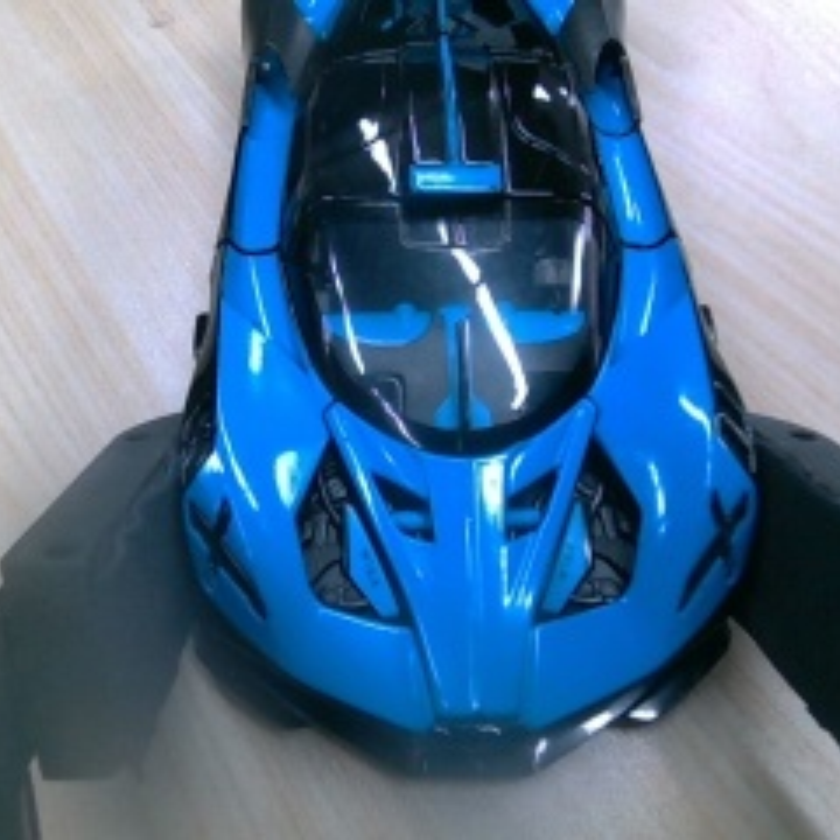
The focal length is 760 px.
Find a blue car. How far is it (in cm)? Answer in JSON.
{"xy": [470, 495], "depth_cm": 7.5}
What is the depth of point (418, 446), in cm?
7.7
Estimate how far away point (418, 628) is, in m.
0.071
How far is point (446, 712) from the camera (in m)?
0.069
